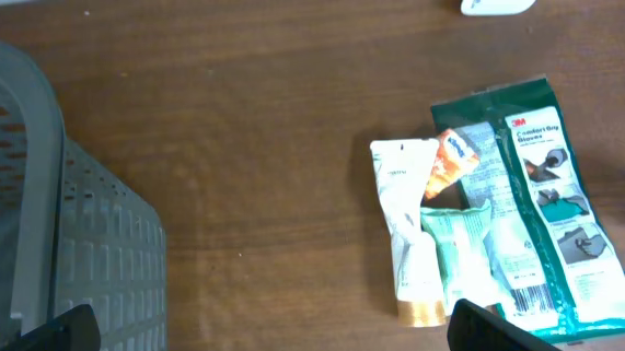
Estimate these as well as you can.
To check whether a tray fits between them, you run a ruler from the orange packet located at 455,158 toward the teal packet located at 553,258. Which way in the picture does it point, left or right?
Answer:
Right.
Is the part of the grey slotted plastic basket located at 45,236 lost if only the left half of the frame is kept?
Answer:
No.
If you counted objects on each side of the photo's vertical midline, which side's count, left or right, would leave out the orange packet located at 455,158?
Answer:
Left.
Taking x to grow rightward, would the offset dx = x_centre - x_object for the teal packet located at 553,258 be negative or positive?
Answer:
Negative.
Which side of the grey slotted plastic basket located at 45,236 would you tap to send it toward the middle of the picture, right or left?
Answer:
Left.
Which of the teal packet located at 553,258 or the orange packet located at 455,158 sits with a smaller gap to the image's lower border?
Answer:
The teal packet.
